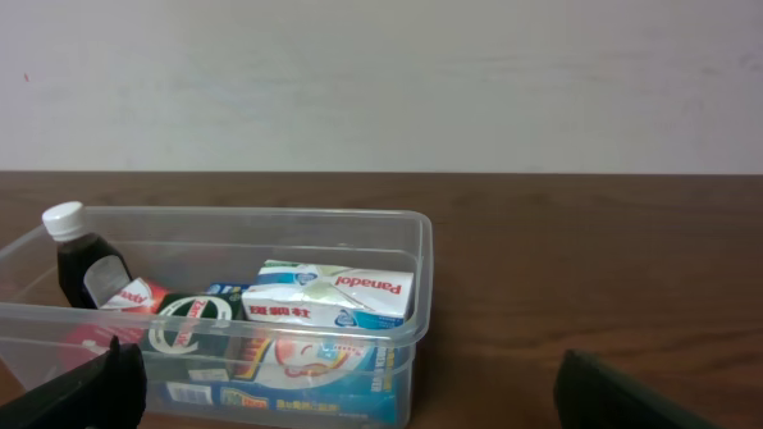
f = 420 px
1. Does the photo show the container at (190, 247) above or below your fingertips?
above
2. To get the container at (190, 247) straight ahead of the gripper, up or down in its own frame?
down
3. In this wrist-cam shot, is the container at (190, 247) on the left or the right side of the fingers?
left
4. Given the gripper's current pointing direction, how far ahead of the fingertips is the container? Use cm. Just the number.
25
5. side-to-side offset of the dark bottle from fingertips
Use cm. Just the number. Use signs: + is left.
21
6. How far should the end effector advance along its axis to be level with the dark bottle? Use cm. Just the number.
22
